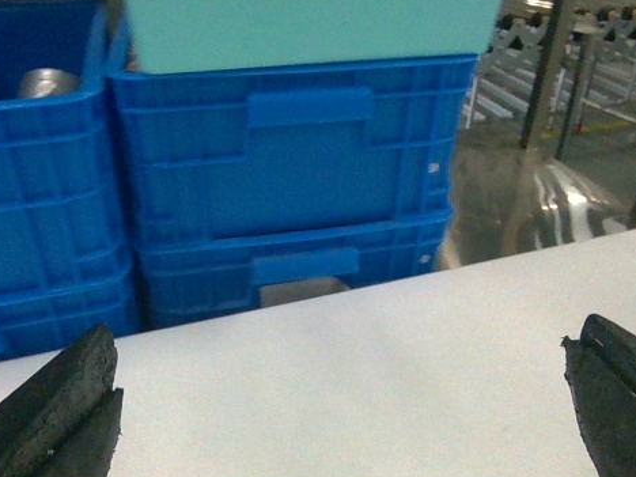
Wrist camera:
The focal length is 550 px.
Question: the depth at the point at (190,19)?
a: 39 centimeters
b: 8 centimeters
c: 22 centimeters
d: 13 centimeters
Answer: a

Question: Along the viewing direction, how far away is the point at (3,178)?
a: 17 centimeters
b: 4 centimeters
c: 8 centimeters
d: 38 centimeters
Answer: d

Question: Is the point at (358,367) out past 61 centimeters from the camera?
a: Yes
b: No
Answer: b

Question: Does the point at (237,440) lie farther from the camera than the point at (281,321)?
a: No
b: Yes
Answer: a

